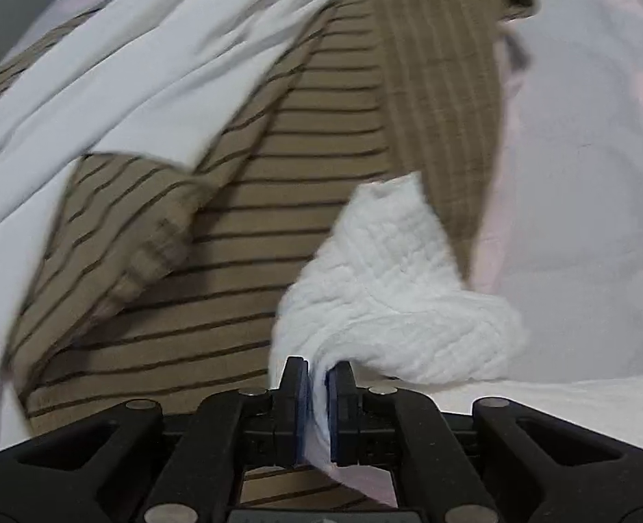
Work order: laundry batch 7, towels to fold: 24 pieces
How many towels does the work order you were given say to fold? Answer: The work order says to fold 24 pieces.
What's the camera depth reading for the smooth white garment at (101,83)? Roughly is fine. Use a full sentence. Answer: The estimated depth of the smooth white garment at (101,83) from the camera is 8 in.
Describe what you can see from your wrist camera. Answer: Your black two-jaw gripper is pinching a piece of textured white cloth. Behind it lies a brown fabric item with dark stripes, with a smoother white cloth at the upper left. A pale grey surface with hints of pink shows on the right.
What's the distance to the brown striped garment at (250,214) from the camera position? Roughly is fine. Use a full sentence. Answer: From the lens, the brown striped garment at (250,214) is about 8 in away.
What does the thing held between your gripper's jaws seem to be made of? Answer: Soft, textured white fabric
Which of these two is further from the camera: point (29,260), point (349,244)? Use a full sentence. Answer: Depth comparison of point (29,260) and point (349,244): the farther is point (349,244).
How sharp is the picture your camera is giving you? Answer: It's a little soft, but the stripes and the gripper are still clear.
